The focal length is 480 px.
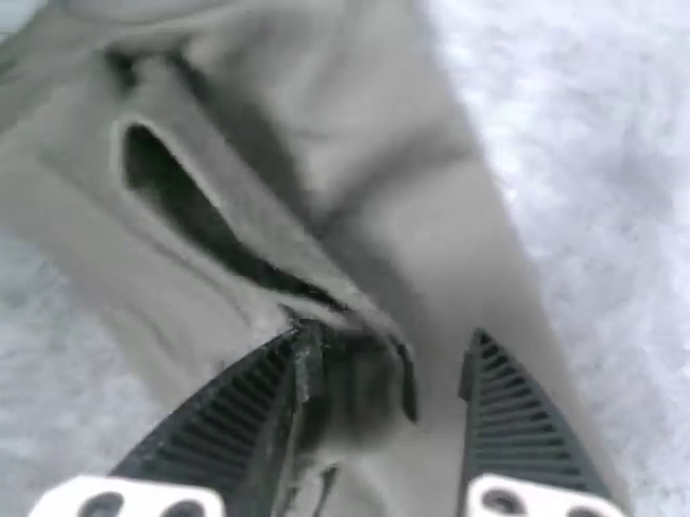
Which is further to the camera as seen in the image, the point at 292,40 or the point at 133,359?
the point at 133,359

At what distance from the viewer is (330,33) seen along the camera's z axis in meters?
0.13

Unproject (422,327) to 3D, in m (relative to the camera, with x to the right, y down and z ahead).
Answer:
(0.020, 0.021, 0.149)

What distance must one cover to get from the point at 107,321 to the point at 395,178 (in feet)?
0.32

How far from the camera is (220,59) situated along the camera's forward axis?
0.13m

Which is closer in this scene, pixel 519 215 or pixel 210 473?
pixel 210 473

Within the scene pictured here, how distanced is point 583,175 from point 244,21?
10.6 centimetres

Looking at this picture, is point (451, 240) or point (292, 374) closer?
point (292, 374)

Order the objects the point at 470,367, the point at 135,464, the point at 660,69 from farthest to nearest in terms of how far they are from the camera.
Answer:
the point at 660,69 → the point at 470,367 → the point at 135,464

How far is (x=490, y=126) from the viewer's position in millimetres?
141

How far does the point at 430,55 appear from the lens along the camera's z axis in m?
0.14

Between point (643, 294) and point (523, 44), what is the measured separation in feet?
0.29

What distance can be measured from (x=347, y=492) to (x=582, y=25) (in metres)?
0.16

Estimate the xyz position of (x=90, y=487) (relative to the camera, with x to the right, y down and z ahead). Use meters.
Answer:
(-0.039, 0.033, 0.071)

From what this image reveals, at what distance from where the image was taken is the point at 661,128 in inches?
5.69

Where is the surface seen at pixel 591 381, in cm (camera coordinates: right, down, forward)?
(8.0, 4.2, 16.6)

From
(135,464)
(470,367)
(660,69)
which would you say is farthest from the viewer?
(660,69)

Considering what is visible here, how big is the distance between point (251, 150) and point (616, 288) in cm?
12.2

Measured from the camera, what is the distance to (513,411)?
0.315 ft

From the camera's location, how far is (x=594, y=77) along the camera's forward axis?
0.14m

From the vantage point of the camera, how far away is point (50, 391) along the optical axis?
0.15 metres

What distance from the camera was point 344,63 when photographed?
0.420ft

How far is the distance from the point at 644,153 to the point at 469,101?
5.6cm
